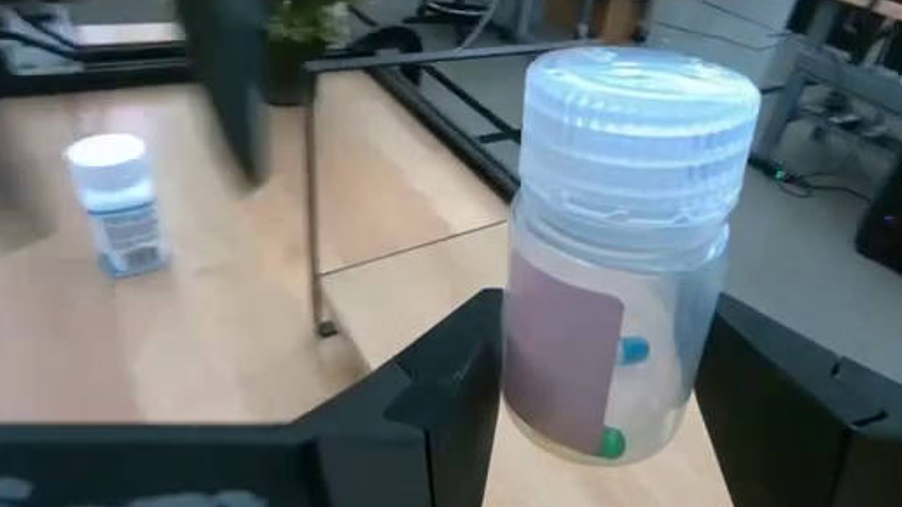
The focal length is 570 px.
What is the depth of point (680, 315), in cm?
8.2
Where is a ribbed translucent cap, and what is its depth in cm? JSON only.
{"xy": [637, 112], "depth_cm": 6.9}
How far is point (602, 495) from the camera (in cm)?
26.0
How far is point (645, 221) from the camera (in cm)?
7.4
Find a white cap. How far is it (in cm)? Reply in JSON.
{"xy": [109, 165], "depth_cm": 33.4}
